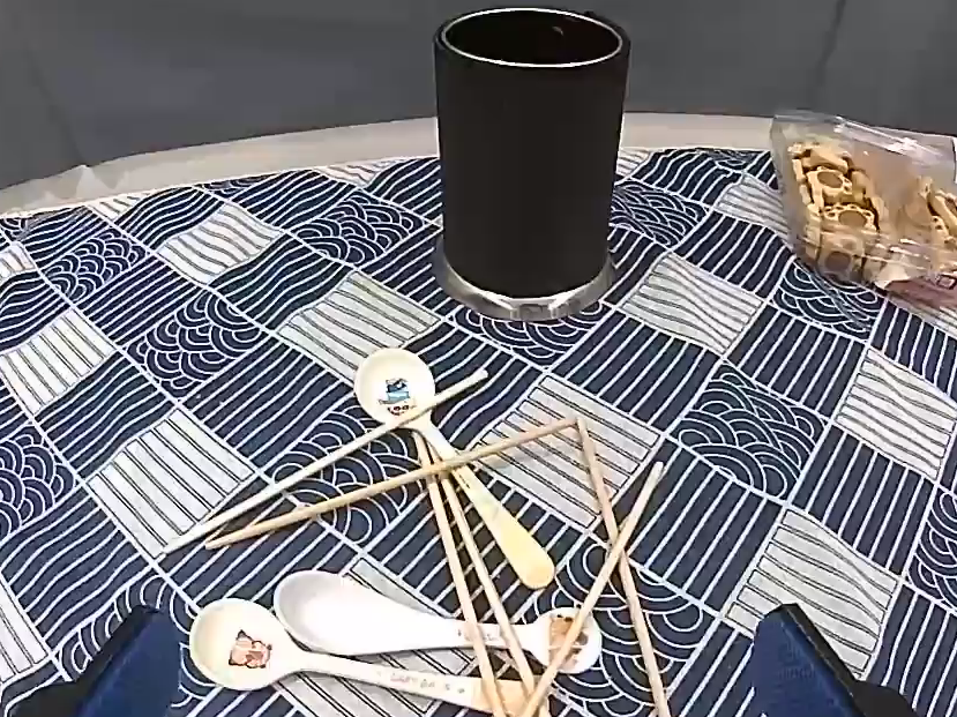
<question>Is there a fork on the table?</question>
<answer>No, there is no fork in view.</answer>
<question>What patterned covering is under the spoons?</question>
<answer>Tablecloth</answer>
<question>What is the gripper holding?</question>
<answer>Nothing</answer>
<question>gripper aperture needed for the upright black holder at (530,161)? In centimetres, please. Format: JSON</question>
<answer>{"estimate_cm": 9.9}</answer>
